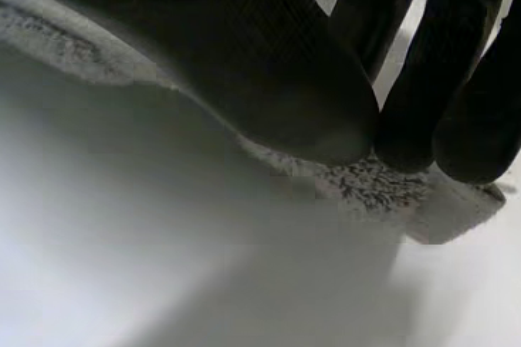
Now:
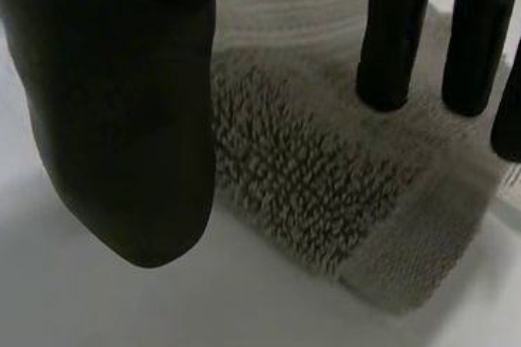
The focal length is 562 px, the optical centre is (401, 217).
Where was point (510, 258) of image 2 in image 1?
[434, 301]
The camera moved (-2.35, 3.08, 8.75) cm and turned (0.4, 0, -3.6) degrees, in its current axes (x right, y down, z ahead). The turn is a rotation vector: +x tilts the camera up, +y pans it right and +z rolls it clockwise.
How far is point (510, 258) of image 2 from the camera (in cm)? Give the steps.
Match in image 1: (434, 301)
Lens distortion: small
Without the rotation = (434, 301) rotated by (-0.4, 0, 3.6) degrees = (429, 307)
Disparity in x = 429 - 510 = -81 px
Pixels from centre = 429 - 401 = 28 px
Depth = (focal length * move right - pixels from centre * move ahead) / disparity = (562 * (-2.35) - 28 * 8.75) / (-81) = (-1320.7 - 245) / (-81) = -1565.7 / (-81) = 19.3 cm
